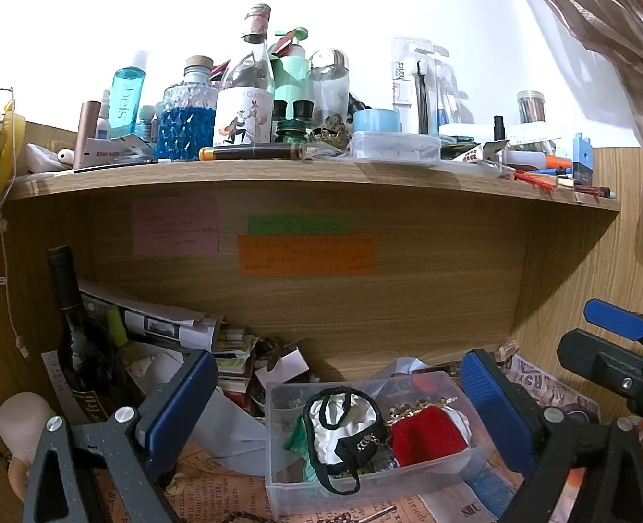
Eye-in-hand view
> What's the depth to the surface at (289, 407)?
14.6 inches
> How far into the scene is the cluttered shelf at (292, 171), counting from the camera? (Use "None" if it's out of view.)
7.8 inches
